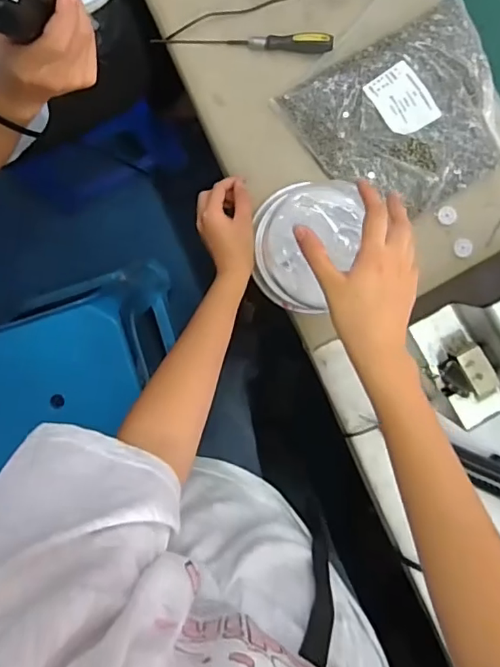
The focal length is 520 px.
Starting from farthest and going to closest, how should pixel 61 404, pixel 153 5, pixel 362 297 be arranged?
1. pixel 61 404
2. pixel 153 5
3. pixel 362 297

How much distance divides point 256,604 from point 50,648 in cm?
26.7

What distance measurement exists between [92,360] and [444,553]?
0.66 meters

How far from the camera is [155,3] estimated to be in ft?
1.84

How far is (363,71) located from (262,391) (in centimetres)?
84.6

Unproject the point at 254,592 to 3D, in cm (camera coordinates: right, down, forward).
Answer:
(-0.1, 19.9, 47.2)

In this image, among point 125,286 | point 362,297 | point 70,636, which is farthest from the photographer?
point 125,286

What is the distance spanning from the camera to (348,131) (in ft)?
1.89

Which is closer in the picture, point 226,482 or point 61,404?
point 226,482

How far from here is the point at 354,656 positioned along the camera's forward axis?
0.53 meters

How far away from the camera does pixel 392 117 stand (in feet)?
1.86

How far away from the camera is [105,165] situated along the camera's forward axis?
106.7 centimetres

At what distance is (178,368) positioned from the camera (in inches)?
19.42

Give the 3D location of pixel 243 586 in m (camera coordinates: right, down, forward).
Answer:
(-0.009, 0.192, 0.466)

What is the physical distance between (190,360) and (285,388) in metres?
0.78

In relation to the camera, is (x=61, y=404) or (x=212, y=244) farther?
(x=61, y=404)

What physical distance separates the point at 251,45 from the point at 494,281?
391mm

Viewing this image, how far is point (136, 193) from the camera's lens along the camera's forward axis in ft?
4.53

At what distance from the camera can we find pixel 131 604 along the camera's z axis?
271 mm

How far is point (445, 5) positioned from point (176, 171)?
0.89 m

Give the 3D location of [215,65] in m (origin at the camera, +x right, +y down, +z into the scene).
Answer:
(-0.042, -0.327, 0.575)

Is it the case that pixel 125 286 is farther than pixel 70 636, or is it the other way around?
pixel 125 286

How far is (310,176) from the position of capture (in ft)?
1.97
